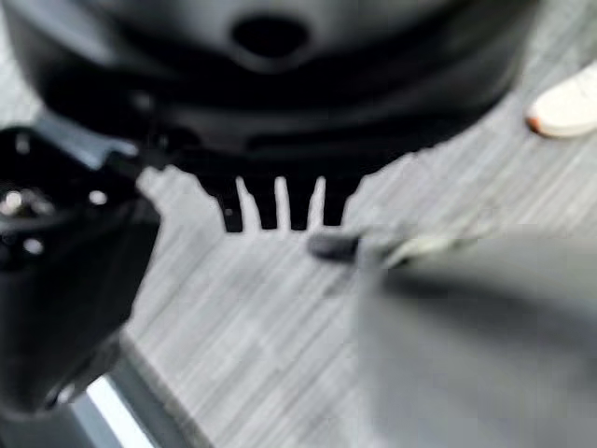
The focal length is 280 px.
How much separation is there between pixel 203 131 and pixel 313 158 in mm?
25

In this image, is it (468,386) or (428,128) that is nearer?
(428,128)

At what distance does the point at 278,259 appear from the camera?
63.5 centimetres

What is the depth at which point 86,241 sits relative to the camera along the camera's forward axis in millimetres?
55

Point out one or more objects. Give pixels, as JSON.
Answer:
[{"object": "white shoe", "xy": [563, 107]}]

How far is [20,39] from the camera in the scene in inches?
1.89

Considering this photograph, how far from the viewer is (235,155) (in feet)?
0.207

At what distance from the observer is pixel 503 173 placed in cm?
55.4

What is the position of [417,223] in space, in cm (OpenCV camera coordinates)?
(24.3, -2.0, 56.3)

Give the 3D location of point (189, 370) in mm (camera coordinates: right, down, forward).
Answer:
(-246, 314, 644)

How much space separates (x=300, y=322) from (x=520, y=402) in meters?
0.518

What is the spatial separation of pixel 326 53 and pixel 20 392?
9.7cm

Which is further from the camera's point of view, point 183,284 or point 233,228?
point 183,284

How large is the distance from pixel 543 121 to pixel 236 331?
77.0 centimetres

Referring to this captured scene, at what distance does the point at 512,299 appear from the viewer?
0.140 metres

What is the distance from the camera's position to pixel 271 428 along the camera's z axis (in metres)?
0.598

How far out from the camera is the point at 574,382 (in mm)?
108
